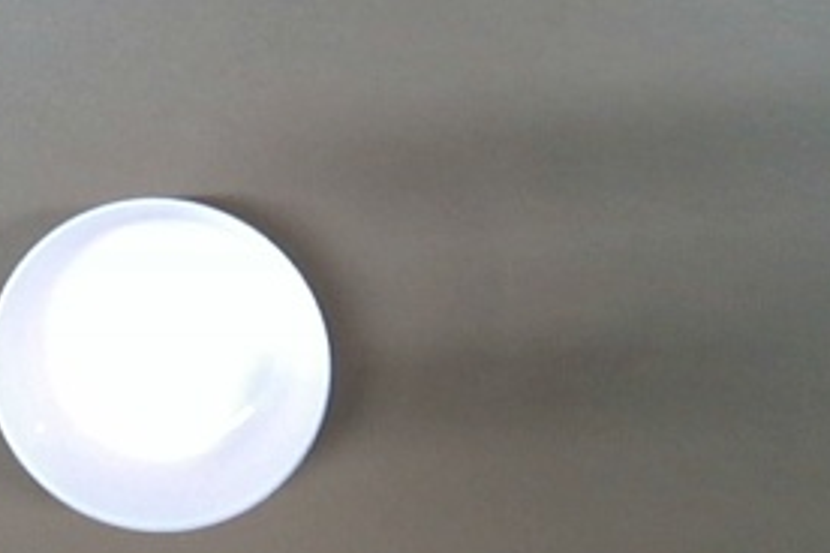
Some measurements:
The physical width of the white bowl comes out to 12 cm.
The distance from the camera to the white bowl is 44 cm.
